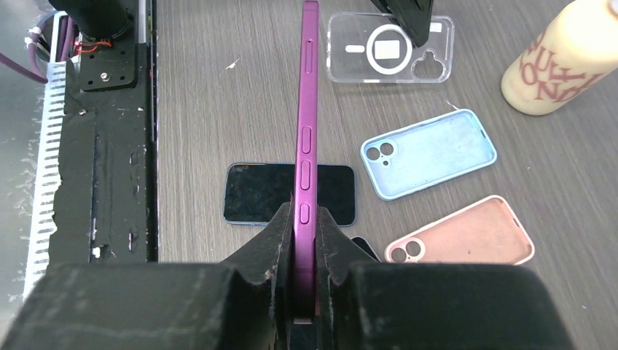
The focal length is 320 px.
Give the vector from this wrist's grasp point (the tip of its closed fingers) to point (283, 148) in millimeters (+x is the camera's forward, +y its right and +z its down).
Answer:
(230, -30, -50)

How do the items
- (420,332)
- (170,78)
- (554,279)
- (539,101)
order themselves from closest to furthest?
(420,332) → (554,279) → (539,101) → (170,78)

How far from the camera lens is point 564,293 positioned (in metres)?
0.327

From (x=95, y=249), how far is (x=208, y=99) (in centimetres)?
21.4

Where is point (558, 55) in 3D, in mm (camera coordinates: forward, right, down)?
(313, 249, -121)

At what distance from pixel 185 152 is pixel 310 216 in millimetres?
316

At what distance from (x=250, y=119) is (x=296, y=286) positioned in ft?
1.054

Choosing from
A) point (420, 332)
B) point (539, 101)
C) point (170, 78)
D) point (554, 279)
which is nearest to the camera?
point (420, 332)

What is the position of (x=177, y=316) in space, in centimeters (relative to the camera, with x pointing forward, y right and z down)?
(3.1, -1.3, 1.4)

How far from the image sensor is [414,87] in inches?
15.96

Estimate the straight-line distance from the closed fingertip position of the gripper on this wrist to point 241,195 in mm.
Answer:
215

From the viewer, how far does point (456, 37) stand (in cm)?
43.1

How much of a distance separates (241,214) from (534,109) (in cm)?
36.9

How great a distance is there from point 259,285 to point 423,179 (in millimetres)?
341

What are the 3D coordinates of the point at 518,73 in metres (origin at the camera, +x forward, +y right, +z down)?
(0.366, 0.243, -0.120)

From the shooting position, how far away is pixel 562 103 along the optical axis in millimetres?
362

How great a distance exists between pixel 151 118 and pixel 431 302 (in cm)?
43.2

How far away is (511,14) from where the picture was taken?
44.4 cm

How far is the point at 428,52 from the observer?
0.387 metres

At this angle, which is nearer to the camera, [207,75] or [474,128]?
[474,128]

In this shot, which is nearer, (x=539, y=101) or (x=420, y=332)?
(x=420, y=332)

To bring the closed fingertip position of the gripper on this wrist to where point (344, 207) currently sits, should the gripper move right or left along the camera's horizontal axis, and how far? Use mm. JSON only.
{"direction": "right", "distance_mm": 40}

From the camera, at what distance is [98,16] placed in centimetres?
37.7

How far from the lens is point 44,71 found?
1.350ft

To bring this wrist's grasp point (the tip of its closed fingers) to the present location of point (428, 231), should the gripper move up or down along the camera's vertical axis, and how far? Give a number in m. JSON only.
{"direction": "down", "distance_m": 0.044}

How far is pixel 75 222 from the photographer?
1.135ft
